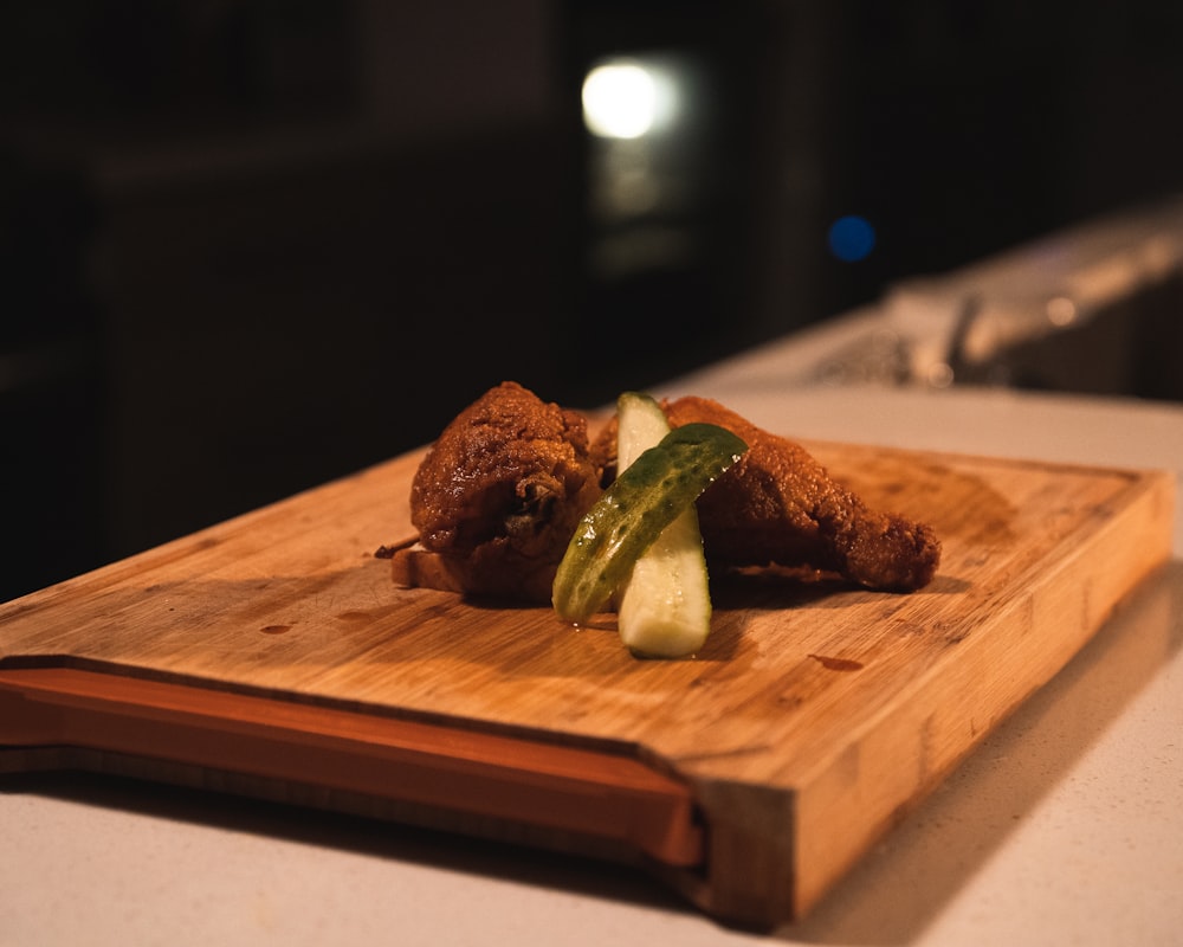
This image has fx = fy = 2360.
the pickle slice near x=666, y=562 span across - 2.1 cm.
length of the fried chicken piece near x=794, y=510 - 11.2 cm.
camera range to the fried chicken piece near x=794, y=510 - 74.6 cm.
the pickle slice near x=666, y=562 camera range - 70.7 cm.
